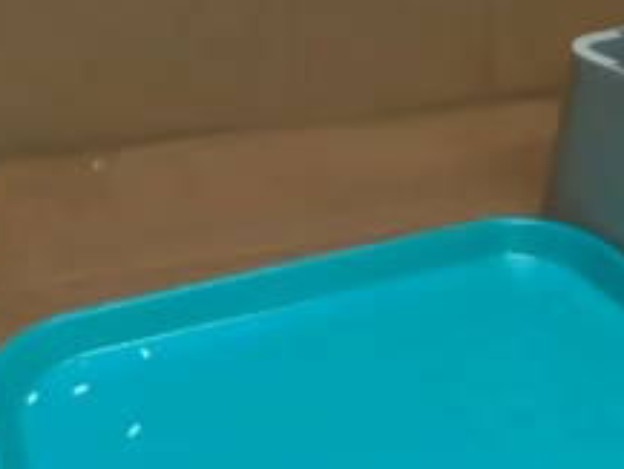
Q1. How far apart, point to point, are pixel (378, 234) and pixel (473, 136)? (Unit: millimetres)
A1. 148 mm

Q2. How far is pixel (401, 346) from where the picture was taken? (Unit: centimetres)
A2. 41.0 cm

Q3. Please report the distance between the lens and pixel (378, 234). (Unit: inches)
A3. 20.0 in

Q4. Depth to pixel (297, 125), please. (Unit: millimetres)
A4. 638 mm

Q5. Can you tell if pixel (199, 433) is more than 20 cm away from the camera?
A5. Yep

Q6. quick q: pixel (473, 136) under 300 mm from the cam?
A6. Nope

